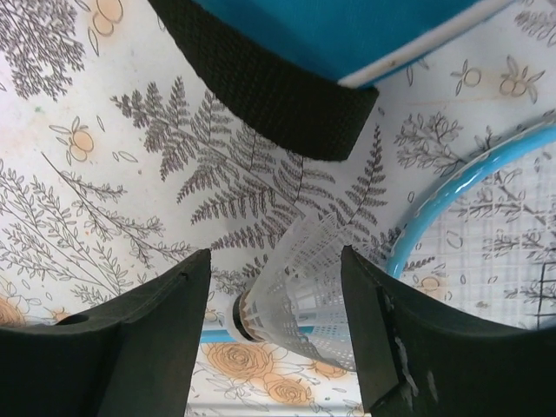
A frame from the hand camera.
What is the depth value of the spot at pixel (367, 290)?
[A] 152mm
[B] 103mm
[B]
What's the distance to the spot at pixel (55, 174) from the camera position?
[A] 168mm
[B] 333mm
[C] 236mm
[A]
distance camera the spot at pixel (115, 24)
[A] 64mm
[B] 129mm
[B]
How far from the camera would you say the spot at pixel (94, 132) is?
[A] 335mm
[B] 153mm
[B]
